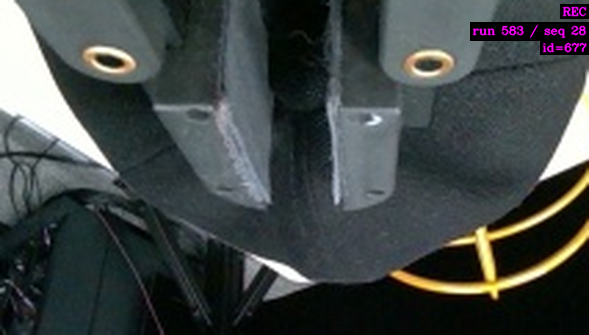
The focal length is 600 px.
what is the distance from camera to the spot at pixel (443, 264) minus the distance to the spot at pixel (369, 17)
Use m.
About 1.32 meters.
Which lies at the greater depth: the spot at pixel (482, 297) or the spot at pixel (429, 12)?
The spot at pixel (482, 297) is deeper.
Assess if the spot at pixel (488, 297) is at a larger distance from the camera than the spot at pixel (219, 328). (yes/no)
no
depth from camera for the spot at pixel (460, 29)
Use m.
Its depth is about 0.06 meters.
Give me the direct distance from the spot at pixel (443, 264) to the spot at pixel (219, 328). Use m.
Around 0.60 meters.
